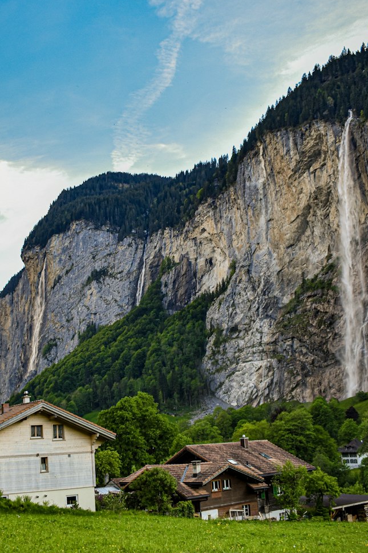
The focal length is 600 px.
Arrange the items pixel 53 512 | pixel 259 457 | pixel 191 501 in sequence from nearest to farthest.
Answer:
pixel 53 512 → pixel 191 501 → pixel 259 457

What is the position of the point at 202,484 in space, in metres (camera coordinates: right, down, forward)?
(1.23, 14.03, 40.25)

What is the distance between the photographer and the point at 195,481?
40.7 m

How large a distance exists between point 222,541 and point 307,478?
23.8 metres

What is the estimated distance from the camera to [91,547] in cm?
1563

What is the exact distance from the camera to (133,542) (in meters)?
17.0

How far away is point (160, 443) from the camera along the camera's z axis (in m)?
66.2

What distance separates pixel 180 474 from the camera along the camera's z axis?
43.1 m

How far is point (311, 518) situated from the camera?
37.6m

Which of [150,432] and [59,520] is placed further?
[150,432]

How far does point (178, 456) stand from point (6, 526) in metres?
30.8

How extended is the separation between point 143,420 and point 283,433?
2287 cm

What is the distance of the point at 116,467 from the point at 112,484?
211cm

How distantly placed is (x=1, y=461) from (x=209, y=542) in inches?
596

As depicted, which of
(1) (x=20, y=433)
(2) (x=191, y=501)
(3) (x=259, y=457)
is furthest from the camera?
(3) (x=259, y=457)

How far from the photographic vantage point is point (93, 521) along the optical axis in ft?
74.7

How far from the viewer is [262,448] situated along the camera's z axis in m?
52.4

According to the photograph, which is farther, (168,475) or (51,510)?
(168,475)

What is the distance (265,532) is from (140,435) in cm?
4189

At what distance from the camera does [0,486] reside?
96.0 feet

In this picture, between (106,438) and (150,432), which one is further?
(150,432)

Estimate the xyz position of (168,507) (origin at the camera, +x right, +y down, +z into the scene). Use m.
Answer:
(-0.93, 13.09, 33.74)

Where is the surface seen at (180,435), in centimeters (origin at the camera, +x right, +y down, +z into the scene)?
(-51, 1820, 6813)
